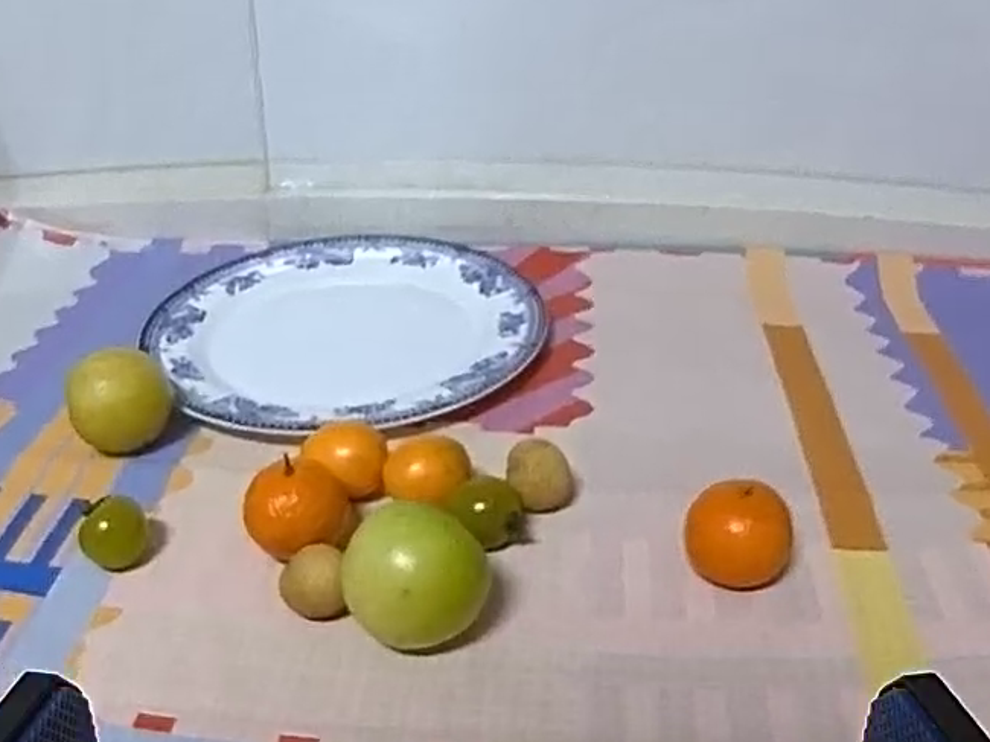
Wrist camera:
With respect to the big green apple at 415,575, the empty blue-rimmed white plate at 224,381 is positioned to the left in the frame.
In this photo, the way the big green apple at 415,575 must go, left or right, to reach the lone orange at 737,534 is right.
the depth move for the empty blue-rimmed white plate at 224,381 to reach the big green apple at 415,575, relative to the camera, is closer
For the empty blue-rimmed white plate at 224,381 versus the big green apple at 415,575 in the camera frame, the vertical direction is up.
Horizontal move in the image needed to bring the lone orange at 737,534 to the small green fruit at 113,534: left.
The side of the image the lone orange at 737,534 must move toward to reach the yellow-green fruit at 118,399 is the left.
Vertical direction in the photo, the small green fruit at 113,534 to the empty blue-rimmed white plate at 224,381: up.
